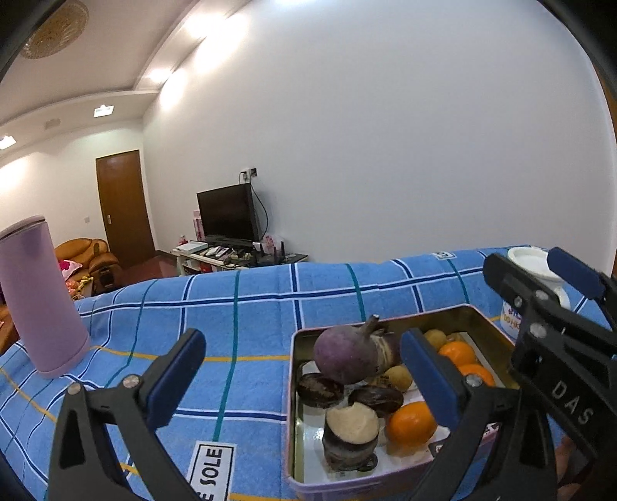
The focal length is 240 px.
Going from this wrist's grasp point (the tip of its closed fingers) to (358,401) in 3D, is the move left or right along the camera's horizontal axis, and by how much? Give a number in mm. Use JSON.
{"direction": "right", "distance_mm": 41}

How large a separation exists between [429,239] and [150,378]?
4.190 feet

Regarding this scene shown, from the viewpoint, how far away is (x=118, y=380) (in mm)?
195

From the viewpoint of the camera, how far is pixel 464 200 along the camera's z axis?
921 millimetres

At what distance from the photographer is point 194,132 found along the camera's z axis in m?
2.08

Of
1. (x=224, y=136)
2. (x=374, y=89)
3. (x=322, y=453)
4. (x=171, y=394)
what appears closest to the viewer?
(x=171, y=394)

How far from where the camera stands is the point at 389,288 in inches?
11.31

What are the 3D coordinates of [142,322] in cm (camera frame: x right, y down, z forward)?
(-23.1, 8.5, 27.9)

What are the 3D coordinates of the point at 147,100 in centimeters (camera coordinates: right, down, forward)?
(-253.8, -270.0, 254.0)

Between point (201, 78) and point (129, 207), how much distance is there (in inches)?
109.02

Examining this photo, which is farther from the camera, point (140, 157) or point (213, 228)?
point (140, 157)

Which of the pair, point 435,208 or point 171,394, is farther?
point 435,208

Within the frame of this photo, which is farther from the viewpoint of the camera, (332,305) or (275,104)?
(275,104)

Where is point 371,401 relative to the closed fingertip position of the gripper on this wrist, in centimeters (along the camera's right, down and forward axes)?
(5.0, 6.3, 1.1)

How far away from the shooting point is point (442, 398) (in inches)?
2.47

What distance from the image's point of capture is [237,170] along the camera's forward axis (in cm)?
183.8

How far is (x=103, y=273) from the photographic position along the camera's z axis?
7.606 ft

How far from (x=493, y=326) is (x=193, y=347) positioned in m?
0.25

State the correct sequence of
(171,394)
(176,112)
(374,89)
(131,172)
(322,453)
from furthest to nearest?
1. (131,172)
2. (176,112)
3. (374,89)
4. (322,453)
5. (171,394)

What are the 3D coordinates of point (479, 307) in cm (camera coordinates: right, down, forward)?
(24.9, 6.1, 25.7)

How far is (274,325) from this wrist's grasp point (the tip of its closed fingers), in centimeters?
15.4

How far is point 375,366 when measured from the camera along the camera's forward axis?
16.7 cm

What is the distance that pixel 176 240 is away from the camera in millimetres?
3137

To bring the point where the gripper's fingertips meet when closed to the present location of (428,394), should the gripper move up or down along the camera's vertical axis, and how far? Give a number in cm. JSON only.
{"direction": "down", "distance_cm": 1.7}

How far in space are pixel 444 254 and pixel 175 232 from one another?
11.475 ft

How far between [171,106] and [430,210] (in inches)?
129.46

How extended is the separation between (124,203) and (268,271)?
4460 mm
